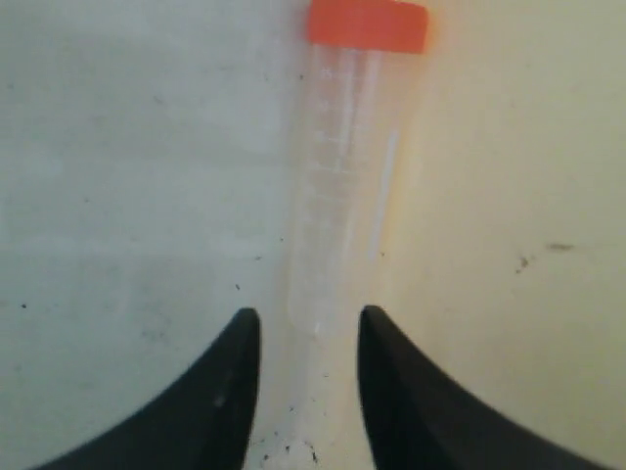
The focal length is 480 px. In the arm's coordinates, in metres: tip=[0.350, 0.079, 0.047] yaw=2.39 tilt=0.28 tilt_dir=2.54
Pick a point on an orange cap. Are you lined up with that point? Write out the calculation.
Orange cap: at (381, 24)
Going straight down, the gripper lands at: (267, 263)
Gap right in the picture ≈ 0.027 m
Gap up in the picture ≈ 0.076 m
Picture right, in the arm's axes = (cos(yaw), sin(yaw)) = (cos(2.39), sin(2.39)) = (-0.731, 0.683)
Picture up, in the arm's axes = (-sin(yaw), cos(yaw)) = (-0.683, -0.731)
Move = gap right × picture right + gap up × picture up = 0.027 × (-0.731, 0.683) + 0.076 × (-0.683, -0.731) = (-0.072, -0.037) m
New position = tip + move = (0.350, 0.079) + (-0.072, -0.037) = (0.278, 0.042) m
Distance to move = √((-0.072)² + (-0.037)²) = 0.081 m
Lined up (within 0.02 m)? 0.081 ≥ 0.02, so no
